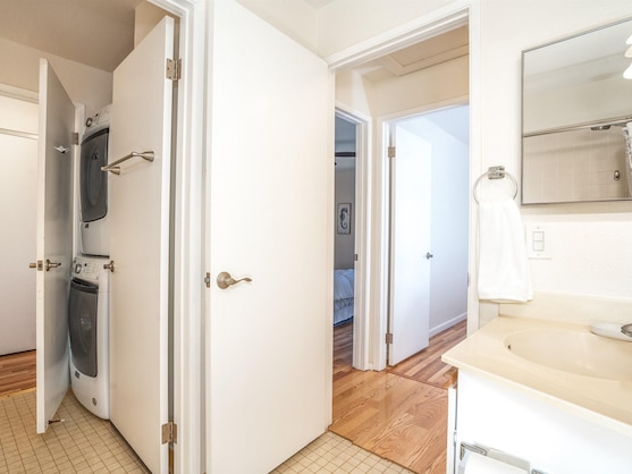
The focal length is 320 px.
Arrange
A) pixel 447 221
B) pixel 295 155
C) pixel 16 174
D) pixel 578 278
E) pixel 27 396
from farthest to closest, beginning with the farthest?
pixel 447 221 > pixel 16 174 > pixel 27 396 > pixel 295 155 > pixel 578 278

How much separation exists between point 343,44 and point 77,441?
2558 mm

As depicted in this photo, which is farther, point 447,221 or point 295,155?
point 447,221

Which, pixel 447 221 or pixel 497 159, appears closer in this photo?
pixel 497 159

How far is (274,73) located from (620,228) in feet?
4.59

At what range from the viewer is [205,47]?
1275 mm

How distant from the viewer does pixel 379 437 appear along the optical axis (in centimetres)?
179

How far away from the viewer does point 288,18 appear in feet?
5.59

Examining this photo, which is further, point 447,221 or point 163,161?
point 447,221

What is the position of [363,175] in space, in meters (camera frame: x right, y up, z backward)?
(0.38, 0.51, -2.64)

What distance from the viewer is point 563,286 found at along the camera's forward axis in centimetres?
114

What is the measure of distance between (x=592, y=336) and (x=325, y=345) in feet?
3.77

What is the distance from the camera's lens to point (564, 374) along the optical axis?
0.71 m

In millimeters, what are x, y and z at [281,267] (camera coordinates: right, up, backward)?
(-162, -140, -1477)

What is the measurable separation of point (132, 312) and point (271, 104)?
3.83ft

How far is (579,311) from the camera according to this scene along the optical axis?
110cm

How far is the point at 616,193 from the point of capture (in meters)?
1.05

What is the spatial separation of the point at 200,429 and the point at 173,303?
531mm

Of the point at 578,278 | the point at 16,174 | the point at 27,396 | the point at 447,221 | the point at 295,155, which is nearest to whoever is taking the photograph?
the point at 578,278

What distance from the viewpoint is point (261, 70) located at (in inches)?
53.9

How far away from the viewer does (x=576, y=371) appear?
0.98 m

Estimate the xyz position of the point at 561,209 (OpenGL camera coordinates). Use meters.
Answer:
(0.85, 0.10, -1.15)

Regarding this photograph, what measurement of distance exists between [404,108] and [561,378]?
2.31 m
